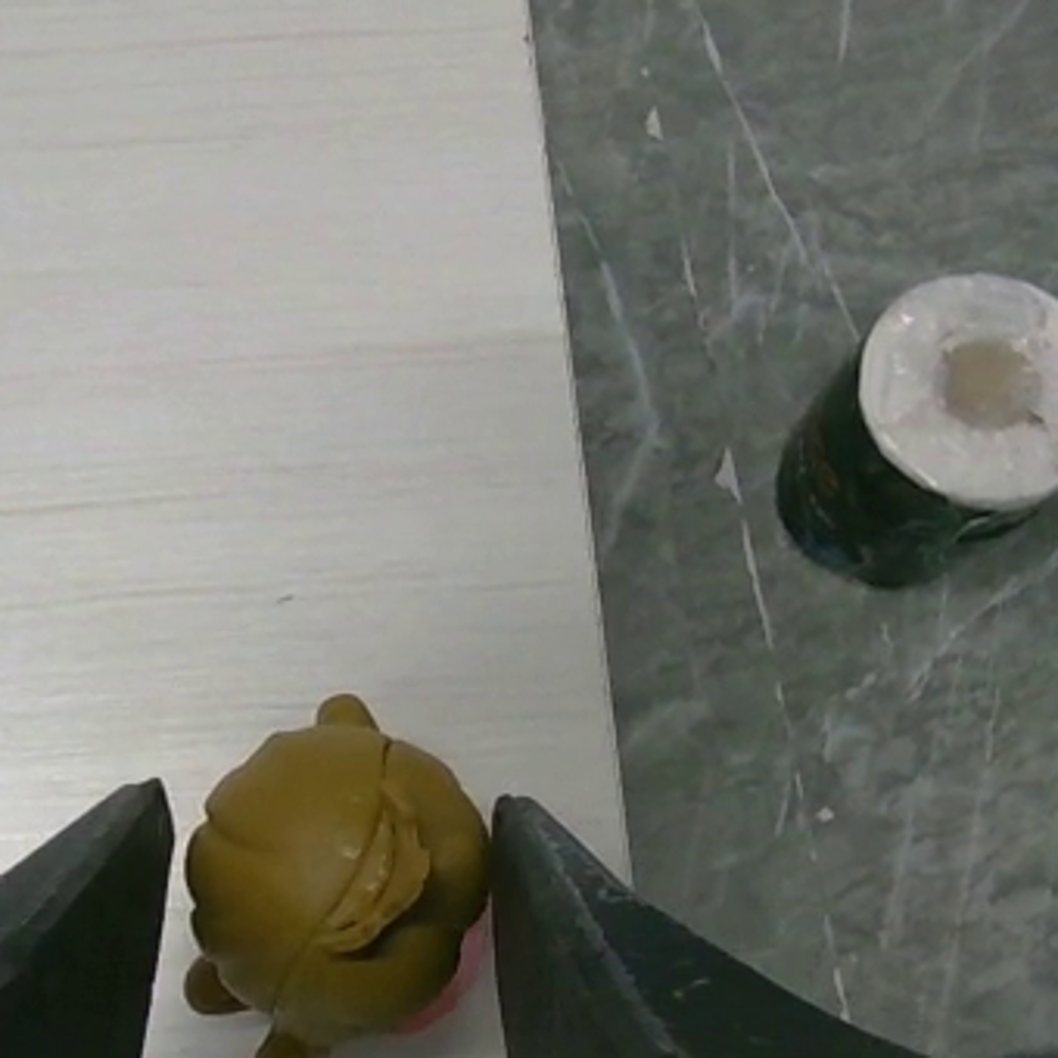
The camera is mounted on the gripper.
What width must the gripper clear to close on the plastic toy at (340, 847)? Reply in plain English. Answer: Close to 0.033 metres.
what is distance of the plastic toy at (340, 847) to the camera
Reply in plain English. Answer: It's about 0.126 metres away.
